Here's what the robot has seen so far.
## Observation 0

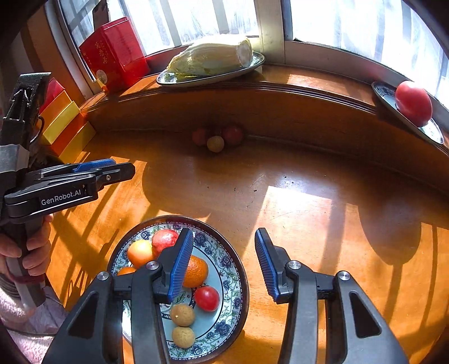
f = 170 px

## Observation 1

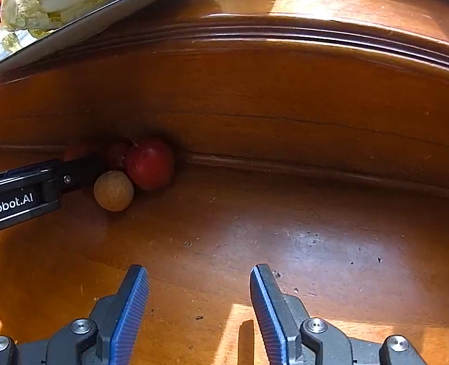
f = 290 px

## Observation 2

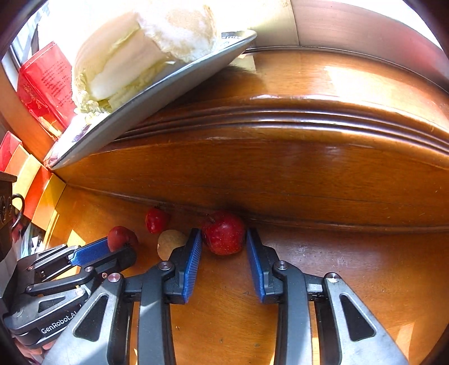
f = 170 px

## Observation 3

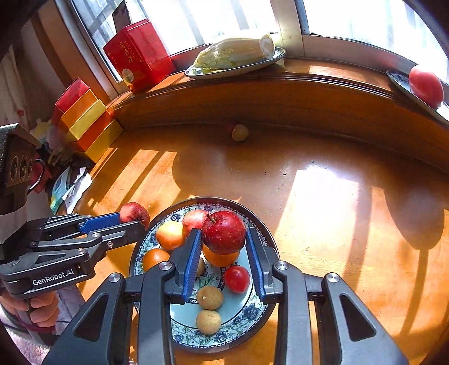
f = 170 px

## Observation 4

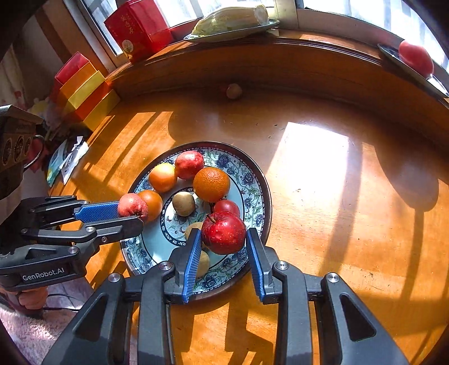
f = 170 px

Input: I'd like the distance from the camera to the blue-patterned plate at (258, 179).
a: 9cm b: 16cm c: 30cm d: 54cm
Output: b
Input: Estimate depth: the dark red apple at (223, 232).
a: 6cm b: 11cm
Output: b
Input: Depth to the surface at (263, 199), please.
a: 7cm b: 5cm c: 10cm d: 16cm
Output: d
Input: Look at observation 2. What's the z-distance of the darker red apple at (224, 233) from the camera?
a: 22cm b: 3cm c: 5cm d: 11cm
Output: d
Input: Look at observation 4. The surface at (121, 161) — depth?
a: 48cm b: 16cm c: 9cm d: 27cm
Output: d
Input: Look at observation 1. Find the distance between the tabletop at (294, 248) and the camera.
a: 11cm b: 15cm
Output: b
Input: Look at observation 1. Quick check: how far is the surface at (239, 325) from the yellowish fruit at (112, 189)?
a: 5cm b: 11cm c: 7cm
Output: b
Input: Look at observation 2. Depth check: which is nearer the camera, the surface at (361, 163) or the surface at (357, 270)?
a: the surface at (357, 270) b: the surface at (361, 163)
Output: b
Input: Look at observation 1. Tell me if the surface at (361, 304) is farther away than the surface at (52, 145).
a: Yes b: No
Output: b
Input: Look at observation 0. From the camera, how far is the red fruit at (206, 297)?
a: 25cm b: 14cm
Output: b
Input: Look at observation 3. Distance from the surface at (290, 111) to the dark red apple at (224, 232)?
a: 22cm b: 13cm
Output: a
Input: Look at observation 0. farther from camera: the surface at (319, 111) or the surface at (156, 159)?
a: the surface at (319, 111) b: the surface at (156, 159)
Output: b
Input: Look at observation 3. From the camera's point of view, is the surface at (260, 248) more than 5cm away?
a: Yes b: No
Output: a
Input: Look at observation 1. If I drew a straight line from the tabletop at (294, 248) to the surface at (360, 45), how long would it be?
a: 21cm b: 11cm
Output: b
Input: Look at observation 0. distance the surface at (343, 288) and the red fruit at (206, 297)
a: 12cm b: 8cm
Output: a
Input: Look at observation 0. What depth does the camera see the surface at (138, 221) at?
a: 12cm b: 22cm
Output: b
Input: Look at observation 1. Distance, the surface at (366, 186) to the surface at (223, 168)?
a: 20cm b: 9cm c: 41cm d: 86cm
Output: b
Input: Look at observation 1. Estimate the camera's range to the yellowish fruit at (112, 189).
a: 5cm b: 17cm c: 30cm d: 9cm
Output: b
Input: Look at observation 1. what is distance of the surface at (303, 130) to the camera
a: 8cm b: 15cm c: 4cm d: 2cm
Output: b
